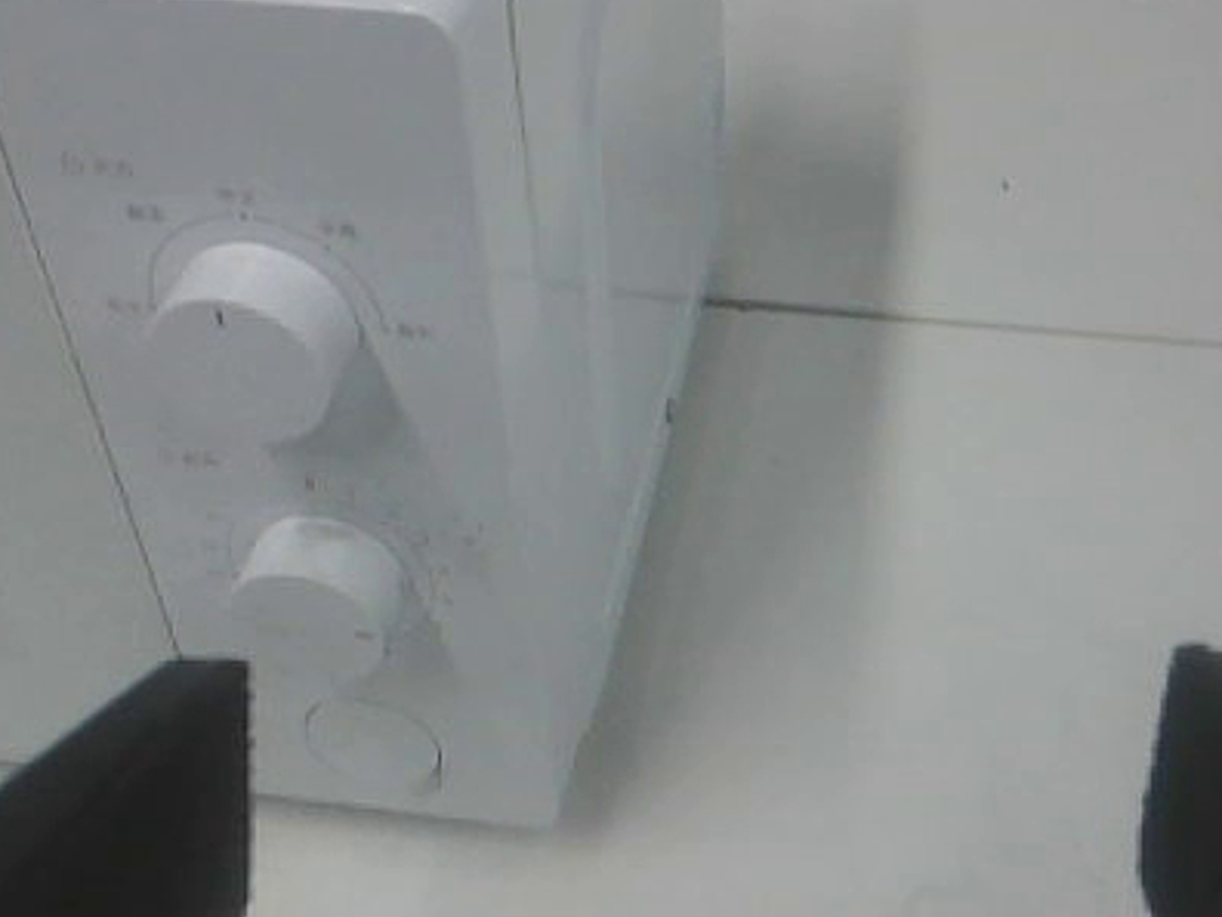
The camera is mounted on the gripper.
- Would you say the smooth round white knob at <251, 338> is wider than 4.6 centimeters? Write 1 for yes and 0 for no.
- 0
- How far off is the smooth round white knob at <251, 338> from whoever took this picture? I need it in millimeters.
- roughly 294 millimeters
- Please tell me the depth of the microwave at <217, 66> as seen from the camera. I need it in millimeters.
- roughly 278 millimeters
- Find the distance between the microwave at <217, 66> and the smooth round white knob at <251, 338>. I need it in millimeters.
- roughly 51 millimeters
